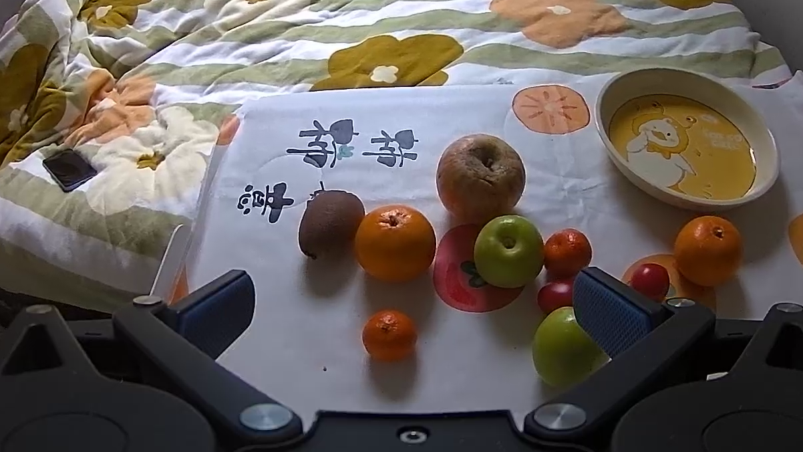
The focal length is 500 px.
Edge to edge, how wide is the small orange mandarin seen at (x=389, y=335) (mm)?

38 mm

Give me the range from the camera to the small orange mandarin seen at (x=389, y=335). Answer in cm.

32 cm

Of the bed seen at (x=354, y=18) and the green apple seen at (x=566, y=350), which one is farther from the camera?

the bed

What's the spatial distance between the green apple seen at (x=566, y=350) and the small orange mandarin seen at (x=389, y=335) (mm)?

116 mm

